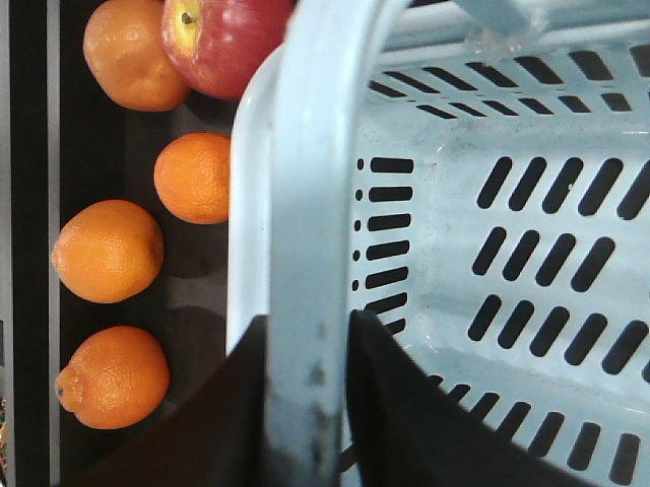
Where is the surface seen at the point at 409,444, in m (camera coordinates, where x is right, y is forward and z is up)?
(0.013, 0.067, -0.030)

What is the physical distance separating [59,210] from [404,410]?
0.474 meters

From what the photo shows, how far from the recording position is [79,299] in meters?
0.499

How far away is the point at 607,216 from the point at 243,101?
19.1 cm

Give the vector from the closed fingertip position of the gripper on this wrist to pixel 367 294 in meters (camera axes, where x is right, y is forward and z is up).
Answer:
(0.030, 0.161, -0.011)

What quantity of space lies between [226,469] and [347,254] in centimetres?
3.4

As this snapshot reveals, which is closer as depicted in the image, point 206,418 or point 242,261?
point 206,418

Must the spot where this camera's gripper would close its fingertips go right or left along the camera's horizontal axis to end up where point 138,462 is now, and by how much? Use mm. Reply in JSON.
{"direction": "left", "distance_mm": 21}

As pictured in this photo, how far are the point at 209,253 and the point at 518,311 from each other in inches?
10.68

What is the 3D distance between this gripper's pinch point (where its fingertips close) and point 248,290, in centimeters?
9.6

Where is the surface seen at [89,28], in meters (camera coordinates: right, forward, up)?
(-0.175, 0.396, 0.151)

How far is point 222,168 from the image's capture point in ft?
1.192

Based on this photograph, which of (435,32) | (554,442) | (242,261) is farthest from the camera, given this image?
(554,442)

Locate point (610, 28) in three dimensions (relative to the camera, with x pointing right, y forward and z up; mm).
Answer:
(83, 142, 54)

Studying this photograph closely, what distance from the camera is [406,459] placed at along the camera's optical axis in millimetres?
65

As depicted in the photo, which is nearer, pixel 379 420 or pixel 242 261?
pixel 379 420

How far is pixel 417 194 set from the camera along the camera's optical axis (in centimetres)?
30.1

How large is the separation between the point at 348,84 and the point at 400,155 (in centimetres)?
21.2

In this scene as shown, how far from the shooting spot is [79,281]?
1.429 ft

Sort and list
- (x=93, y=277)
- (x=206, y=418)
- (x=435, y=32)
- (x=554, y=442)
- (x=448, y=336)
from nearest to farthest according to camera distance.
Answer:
1. (x=206, y=418)
2. (x=435, y=32)
3. (x=554, y=442)
4. (x=448, y=336)
5. (x=93, y=277)

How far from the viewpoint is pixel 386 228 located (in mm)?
289

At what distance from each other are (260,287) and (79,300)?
35.9 centimetres

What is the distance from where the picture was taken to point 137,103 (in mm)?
415

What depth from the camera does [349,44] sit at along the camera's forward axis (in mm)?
76

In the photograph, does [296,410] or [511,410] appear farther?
[511,410]

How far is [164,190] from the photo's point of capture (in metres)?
0.383

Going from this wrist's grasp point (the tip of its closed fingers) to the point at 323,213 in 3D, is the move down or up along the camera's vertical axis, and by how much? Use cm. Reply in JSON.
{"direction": "up", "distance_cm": 3.1}
